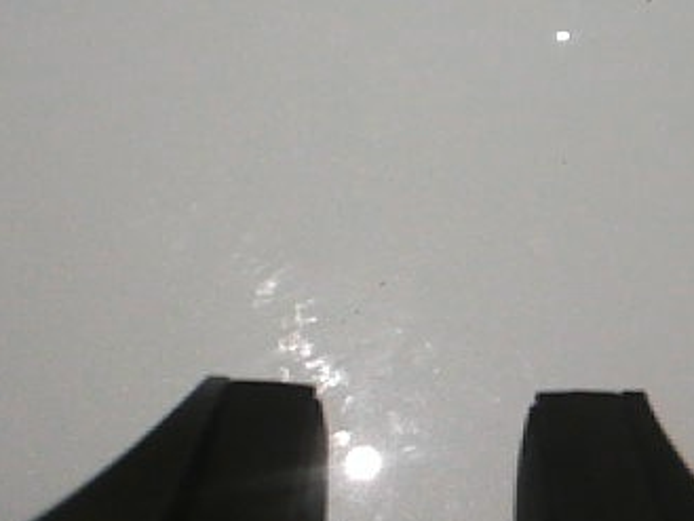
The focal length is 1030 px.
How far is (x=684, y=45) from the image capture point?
1.813 feet

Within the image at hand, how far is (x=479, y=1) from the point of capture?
0.591 m

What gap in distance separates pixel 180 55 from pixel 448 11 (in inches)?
5.98

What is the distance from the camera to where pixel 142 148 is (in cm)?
52.1

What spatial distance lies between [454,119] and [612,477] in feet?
1.432

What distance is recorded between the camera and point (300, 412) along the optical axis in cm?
10.9

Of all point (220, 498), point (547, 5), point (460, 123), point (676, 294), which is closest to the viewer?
point (220, 498)

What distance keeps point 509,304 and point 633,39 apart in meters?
0.205

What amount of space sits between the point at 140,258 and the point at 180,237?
2.0cm

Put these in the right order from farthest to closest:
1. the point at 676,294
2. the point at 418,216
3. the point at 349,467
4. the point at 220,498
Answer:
the point at 418,216 → the point at 676,294 → the point at 349,467 → the point at 220,498

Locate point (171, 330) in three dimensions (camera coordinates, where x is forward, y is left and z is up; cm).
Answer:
(44.4, 7.3, -2.9)

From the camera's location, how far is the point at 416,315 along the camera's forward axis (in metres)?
0.440

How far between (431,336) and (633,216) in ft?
0.384

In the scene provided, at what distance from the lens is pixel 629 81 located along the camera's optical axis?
1.755 feet

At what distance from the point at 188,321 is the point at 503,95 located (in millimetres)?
204

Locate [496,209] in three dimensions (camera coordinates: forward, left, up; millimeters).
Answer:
(478, -70, 24)

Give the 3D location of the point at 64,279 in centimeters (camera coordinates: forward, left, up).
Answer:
(46.6, 12.3, -0.8)

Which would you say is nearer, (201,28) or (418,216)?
(418,216)

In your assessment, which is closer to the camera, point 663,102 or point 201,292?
point 201,292

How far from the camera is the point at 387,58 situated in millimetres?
559

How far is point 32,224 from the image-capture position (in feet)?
1.608

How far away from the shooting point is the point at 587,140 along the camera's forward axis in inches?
19.91

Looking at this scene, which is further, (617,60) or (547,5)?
(547,5)
